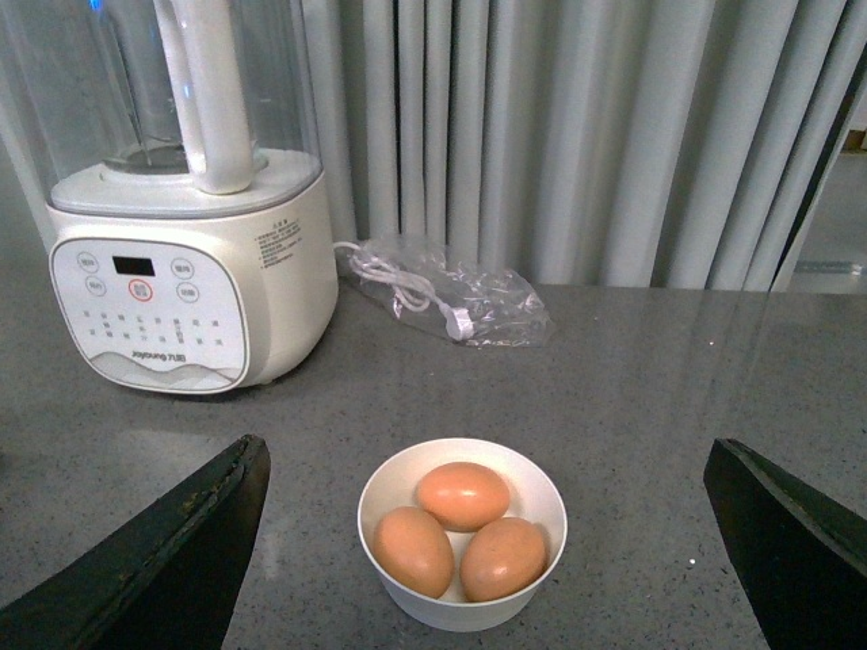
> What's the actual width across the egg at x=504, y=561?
4.9 centimetres
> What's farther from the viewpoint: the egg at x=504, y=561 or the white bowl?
The white bowl
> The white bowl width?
11.6 centimetres
